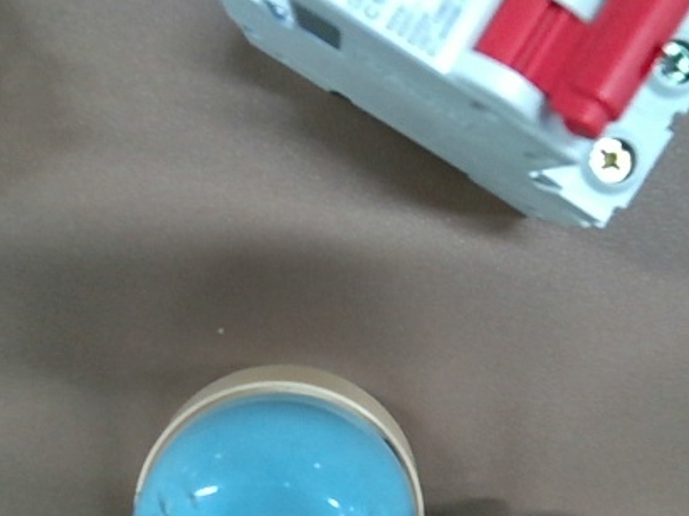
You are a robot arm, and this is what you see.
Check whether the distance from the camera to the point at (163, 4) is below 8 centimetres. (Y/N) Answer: N.
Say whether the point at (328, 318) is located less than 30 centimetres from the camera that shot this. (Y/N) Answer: Y.
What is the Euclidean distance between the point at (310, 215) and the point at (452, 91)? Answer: Roughly 6.5 centimetres.
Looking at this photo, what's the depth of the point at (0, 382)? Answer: Roughly 14.6 centimetres.
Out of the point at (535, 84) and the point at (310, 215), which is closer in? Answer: The point at (535, 84).
